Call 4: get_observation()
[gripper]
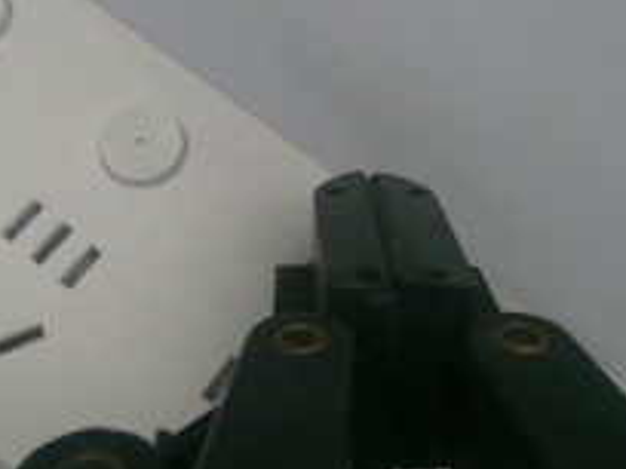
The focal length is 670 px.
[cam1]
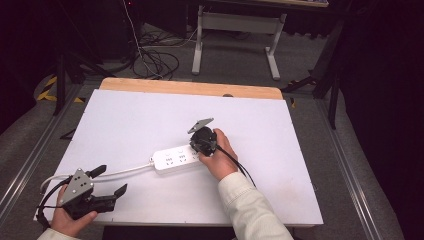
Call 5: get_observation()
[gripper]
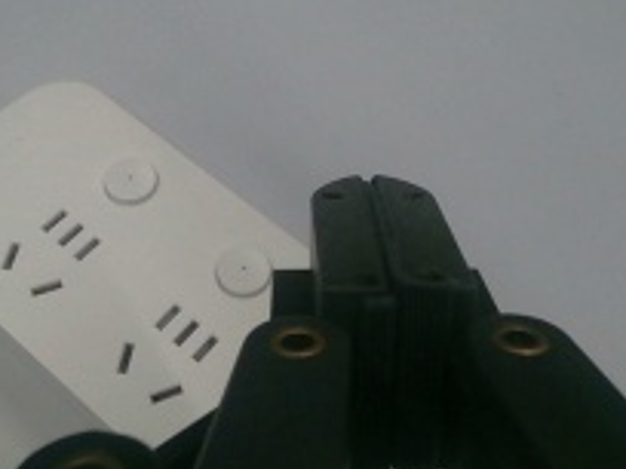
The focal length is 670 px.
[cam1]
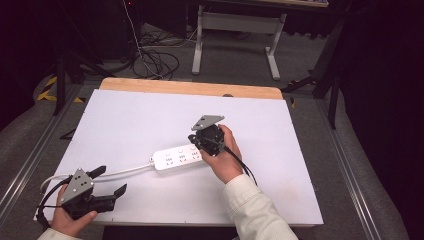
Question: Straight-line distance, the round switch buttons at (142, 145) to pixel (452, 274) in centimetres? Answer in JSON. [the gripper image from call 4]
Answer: {"result_cm": 5.9}

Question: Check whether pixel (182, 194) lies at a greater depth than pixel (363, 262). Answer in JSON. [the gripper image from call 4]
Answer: {"result": true}

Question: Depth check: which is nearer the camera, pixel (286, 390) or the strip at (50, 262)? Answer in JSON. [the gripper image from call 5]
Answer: {"result": "pixel (286, 390)"}

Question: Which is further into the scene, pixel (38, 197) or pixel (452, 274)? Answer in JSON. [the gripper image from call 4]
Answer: {"result": "pixel (38, 197)"}

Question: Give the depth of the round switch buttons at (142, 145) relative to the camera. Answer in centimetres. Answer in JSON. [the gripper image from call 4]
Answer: {"result_cm": 11.1}

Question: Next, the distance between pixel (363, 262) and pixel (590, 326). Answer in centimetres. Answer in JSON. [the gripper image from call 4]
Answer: {"result_cm": 8.6}

